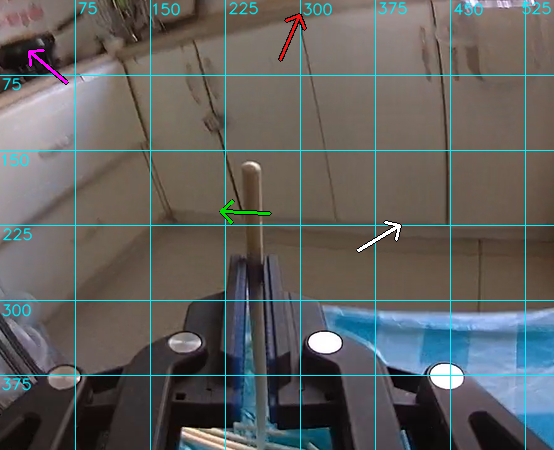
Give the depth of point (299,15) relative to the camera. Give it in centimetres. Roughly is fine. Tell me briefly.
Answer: Roughly 95cm.
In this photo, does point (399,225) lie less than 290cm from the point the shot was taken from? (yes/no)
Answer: Yes
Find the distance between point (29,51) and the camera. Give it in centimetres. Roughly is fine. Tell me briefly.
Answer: 113cm.
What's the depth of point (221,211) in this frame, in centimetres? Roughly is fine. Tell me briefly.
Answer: 150cm.
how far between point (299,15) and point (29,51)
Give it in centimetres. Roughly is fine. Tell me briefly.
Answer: Around 102cm.
